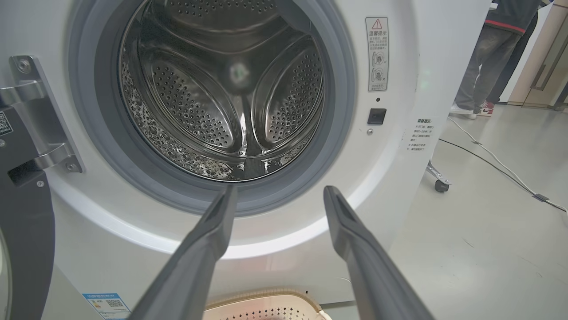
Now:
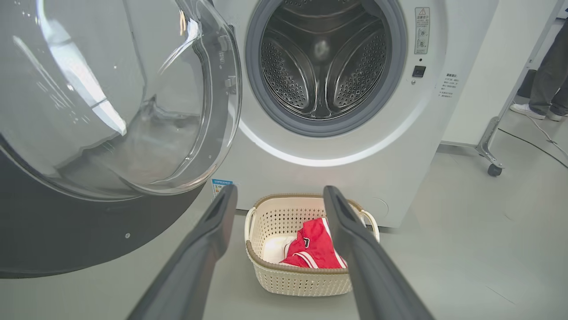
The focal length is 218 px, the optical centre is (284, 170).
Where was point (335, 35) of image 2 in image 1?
[255, 55]
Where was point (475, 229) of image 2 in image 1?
[443, 270]
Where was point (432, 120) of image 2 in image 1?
[400, 181]
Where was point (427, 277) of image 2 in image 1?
out of view
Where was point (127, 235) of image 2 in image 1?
out of view
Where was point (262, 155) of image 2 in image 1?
[153, 258]
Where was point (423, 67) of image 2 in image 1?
[382, 110]
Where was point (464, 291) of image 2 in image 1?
out of view
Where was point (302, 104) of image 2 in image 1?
[226, 142]
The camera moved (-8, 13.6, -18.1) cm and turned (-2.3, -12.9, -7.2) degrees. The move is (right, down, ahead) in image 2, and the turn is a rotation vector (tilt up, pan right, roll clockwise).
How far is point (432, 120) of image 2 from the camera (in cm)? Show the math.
In image 1: (400, 181)
Lens distortion: small
Corrected for the turn = (400, 181) rotated by (2.3, 12.9, 7.2) degrees = (470, 194)
Shift in y = 194 − 120 = 74 px
Pixels from centre = 194 − 170 = 24 px
Depth = (focal length × move down − pixels from centre × move ahead) ÷ shift = (218 × 13.6 − 24 × (-18.1)) ÷ 74 = (2964.8 − (-434.4)) ÷ 74 = 3399.2 ÷ 74 = 45.9 cm
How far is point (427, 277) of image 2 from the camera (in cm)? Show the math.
In image 1: out of view, so can't triangulate
Estimated depth ≈ 54.2 cm
